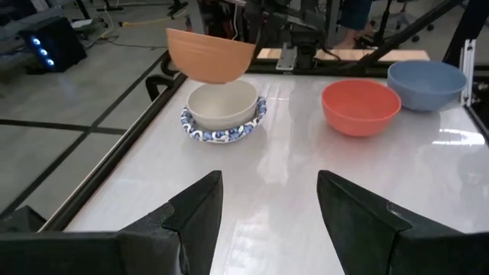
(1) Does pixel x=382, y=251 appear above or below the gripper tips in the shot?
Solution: below
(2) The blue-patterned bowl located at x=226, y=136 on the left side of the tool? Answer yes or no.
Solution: yes
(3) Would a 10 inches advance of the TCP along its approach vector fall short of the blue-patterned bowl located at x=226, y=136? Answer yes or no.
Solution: yes
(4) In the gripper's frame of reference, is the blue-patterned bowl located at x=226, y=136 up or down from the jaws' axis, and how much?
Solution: down by 4.6 inches
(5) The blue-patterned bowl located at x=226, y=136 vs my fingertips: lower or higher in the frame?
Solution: higher
